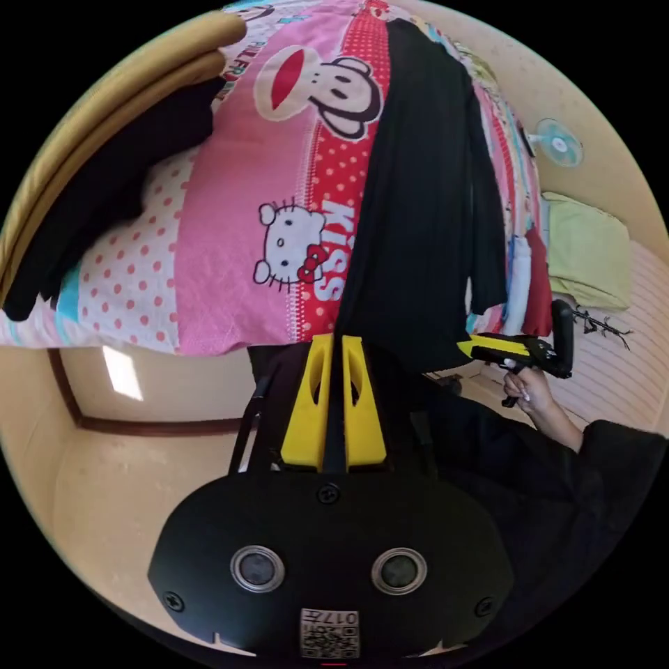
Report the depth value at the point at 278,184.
approximately 16.2 cm
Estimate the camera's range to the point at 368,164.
approximately 18.6 cm
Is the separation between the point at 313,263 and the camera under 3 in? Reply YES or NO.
NO
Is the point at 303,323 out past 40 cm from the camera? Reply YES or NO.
NO
